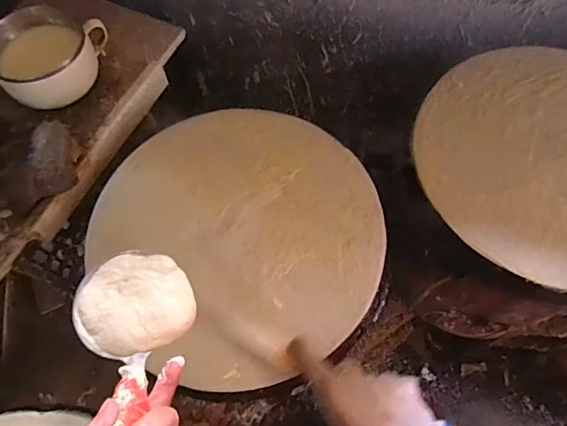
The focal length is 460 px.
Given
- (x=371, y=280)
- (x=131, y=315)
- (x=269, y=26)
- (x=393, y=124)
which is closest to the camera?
(x=131, y=315)

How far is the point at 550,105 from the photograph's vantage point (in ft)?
2.251

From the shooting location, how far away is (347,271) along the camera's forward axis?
582 mm

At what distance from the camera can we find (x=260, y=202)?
624mm

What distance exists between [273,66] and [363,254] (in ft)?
1.974

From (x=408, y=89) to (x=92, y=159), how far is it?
27.38 inches

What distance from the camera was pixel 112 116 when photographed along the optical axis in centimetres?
71.5

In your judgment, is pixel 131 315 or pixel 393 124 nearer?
pixel 131 315

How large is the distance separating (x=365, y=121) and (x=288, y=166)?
22.78 inches

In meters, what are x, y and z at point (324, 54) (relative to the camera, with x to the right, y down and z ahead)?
(0.086, -0.336, 0.981)

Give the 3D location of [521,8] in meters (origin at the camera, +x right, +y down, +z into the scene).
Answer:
(0.428, -0.367, 0.831)

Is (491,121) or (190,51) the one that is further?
(190,51)

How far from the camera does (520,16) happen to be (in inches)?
33.33

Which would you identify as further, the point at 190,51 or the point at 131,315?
the point at 190,51

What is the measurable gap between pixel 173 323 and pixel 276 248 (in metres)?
0.218

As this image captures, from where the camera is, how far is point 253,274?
58.4 centimetres

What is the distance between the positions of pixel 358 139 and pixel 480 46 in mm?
428

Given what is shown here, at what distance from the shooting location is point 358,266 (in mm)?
583

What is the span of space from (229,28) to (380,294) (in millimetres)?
639

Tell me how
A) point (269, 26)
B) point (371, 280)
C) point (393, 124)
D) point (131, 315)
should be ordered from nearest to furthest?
point (131, 315) < point (371, 280) < point (269, 26) < point (393, 124)

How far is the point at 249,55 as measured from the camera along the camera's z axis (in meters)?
1.005

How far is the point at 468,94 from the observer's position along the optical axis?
699 mm

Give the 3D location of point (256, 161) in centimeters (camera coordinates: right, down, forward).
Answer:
(-3.8, -7.3, 64.9)
